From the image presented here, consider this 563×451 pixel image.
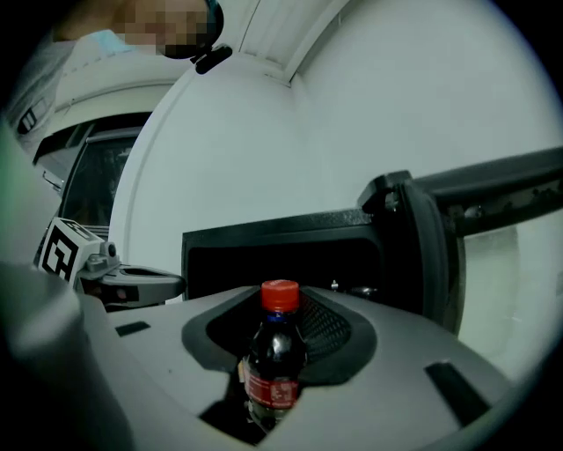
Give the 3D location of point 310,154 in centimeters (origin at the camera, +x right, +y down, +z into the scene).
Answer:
(18.7, -44.2, 80.8)

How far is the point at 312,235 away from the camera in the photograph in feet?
0.452

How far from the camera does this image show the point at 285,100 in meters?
0.948

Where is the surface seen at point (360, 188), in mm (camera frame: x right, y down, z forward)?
(366, -156, 555)

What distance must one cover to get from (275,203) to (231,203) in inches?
8.78

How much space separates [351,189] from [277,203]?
38.1 cm

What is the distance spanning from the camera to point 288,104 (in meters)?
0.944

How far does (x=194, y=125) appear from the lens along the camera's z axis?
1.907 ft

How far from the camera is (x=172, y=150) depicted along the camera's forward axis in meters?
0.513

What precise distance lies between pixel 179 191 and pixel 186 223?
0.503 ft

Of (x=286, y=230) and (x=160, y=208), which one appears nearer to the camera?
(x=286, y=230)

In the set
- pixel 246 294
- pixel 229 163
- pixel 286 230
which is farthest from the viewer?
pixel 229 163

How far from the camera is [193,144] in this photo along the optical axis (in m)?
0.563

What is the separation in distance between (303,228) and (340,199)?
585mm

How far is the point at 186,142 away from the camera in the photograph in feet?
1.798

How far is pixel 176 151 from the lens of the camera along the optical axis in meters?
0.519
